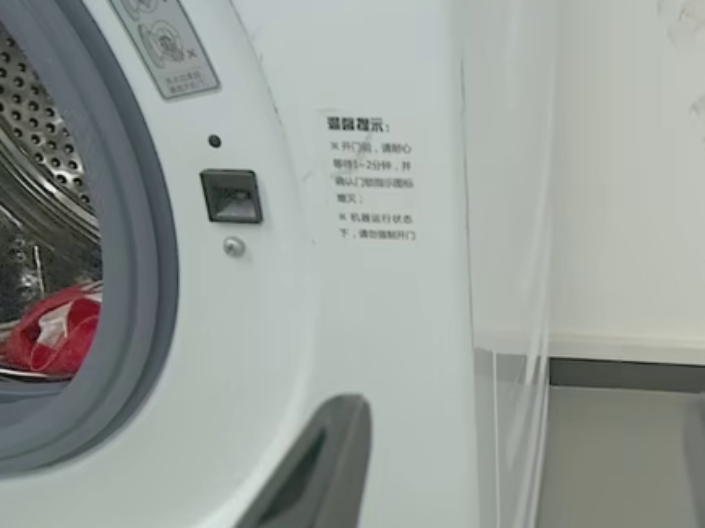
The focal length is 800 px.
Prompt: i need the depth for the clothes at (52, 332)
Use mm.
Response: 551 millimetres

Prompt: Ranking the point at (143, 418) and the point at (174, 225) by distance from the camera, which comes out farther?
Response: the point at (143, 418)

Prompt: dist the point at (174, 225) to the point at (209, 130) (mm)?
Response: 50 millimetres

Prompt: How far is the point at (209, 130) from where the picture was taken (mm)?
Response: 340 millimetres

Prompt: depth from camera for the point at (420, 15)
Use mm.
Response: 275 millimetres

